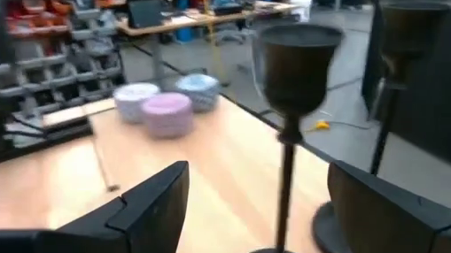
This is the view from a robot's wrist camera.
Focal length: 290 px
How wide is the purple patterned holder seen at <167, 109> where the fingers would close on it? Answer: approx. 0.059 m
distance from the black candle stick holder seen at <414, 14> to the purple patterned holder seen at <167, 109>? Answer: approx. 0.268 m
